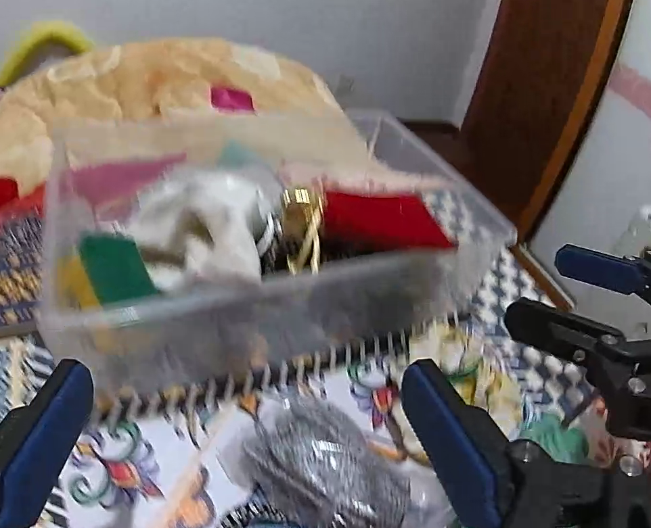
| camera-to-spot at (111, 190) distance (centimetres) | 26 |
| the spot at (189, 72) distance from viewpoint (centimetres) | 69 |
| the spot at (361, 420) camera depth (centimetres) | 21 |
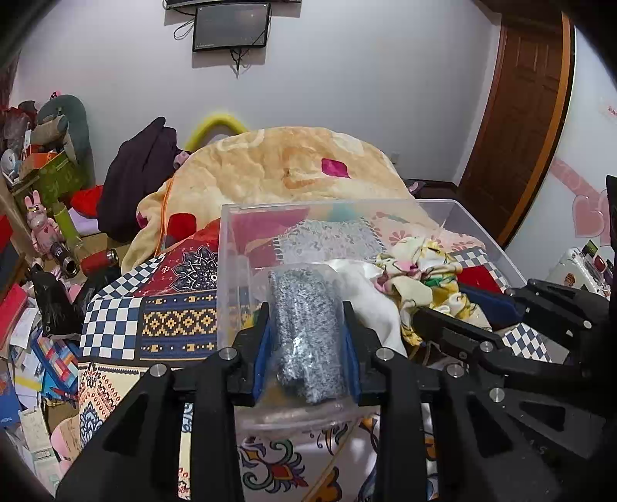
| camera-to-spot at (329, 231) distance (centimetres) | 23 |
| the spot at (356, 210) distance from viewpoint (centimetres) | 22 |
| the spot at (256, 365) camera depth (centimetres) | 7 |
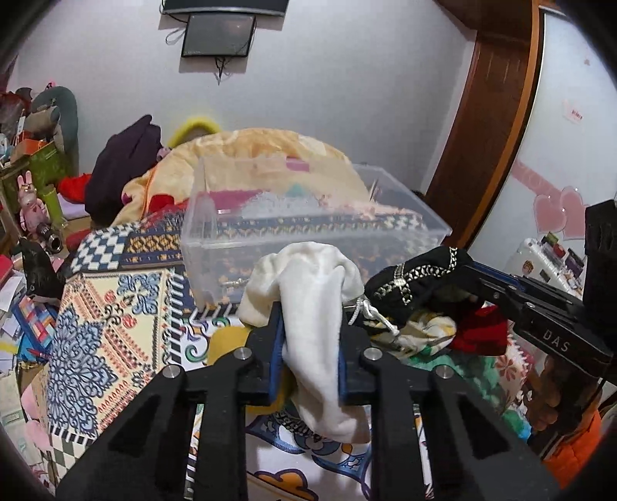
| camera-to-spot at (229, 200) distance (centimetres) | 29 |
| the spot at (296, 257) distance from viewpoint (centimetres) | 13 |
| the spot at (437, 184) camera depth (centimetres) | 207 |
